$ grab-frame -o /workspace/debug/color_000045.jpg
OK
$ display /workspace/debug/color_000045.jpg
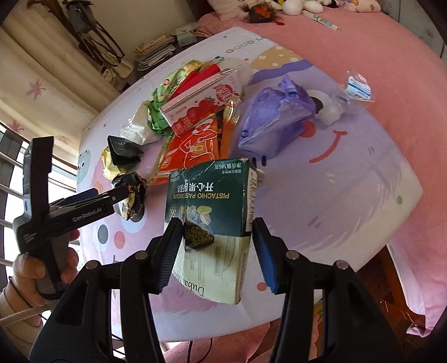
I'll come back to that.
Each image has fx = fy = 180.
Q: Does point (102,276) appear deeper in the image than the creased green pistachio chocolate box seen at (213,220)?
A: No.
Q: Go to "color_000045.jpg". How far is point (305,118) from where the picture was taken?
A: Approx. 8.0 inches.
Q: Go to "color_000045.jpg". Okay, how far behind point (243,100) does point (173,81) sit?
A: Approx. 2.0 inches.
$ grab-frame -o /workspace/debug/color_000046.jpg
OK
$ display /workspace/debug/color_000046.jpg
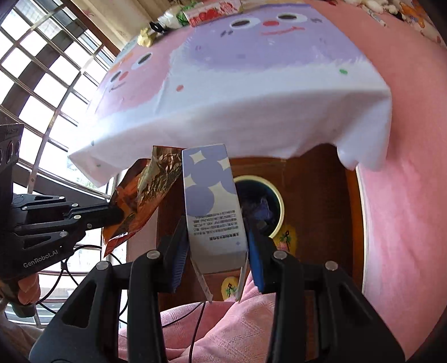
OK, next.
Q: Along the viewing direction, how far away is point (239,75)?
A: Approx. 8.4 inches.
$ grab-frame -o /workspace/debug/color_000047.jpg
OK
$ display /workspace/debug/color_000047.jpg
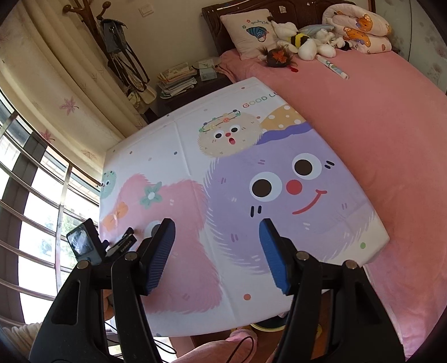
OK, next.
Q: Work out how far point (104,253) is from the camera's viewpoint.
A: Approx. 9.6 inches.
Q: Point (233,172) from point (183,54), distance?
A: Approx. 47.7 inches.
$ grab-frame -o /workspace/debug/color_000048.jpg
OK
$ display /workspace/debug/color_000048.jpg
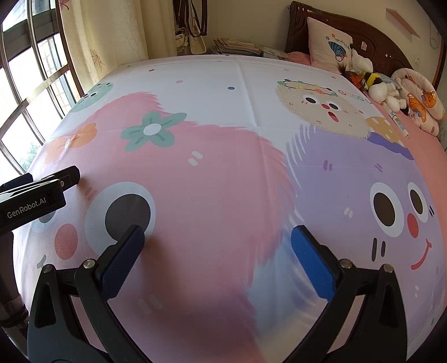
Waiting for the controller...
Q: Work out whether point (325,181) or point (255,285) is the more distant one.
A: Point (325,181).
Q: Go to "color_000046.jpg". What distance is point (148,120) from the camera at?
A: Approx. 9.4 inches.
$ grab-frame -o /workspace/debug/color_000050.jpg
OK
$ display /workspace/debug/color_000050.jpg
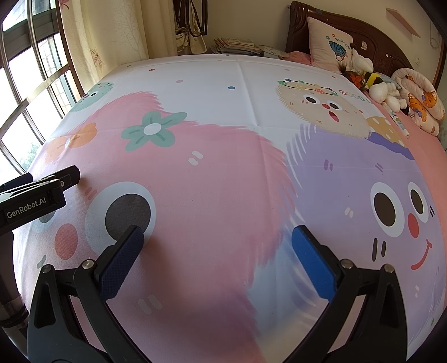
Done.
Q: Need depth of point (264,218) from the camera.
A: Approx. 5.0 inches.
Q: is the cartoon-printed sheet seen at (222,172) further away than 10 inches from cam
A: No.
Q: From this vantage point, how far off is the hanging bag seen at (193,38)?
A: Approx. 23.5 inches.
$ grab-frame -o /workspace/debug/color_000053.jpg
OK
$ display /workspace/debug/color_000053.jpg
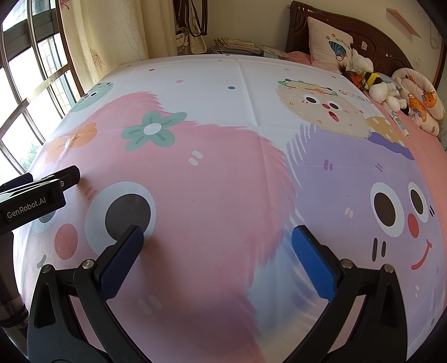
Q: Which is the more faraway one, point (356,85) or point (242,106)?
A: Point (356,85).
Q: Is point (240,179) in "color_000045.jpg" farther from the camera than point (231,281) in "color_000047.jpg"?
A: No.
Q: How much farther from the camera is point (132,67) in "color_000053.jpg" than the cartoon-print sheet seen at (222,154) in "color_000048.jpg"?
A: 6.0 inches.
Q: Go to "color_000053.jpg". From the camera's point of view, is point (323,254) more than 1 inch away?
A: Yes.
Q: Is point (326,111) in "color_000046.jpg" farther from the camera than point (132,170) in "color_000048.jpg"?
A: Yes.
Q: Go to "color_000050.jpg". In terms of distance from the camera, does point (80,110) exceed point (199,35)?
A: No.
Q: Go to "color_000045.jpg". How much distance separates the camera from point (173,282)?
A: Approx. 8.8 inches.
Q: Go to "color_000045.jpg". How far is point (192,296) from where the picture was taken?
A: Approx. 8.3 inches.
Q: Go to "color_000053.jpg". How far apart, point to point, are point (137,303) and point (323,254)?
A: Approx. 4.7 inches.
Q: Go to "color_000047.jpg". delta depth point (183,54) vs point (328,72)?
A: Approx. 14.3 inches.
